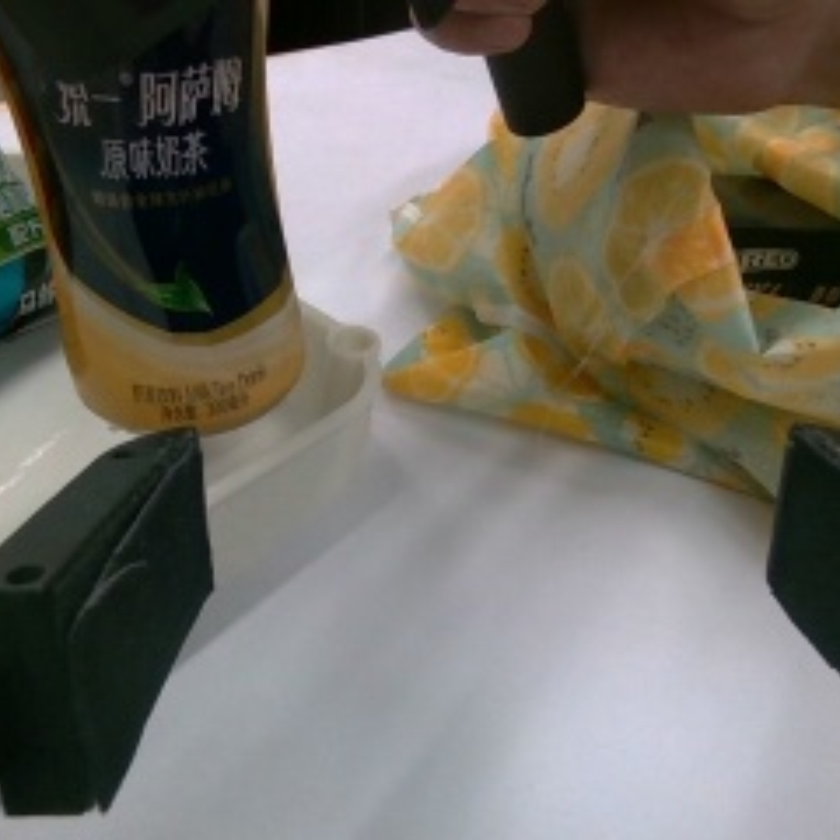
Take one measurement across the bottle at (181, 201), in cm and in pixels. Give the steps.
True span ≈ 4.8 cm
Opposite edges: (50, 230), (276, 182)
Span in pixels = √((276 - 50)² + (230 - 182)²) = 231 px
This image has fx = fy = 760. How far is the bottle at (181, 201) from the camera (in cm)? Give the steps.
Depth = focal length × true span / span in pixels = 760 × 4.8 / 231 = 15.8 cm
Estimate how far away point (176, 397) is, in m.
0.18
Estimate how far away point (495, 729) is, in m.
0.19
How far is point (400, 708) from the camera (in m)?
0.19
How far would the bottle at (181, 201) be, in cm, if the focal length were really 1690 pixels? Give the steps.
Depth = focal length × true span / span in pixels = 1690 × 4.8 / 231 = 35.1 cm
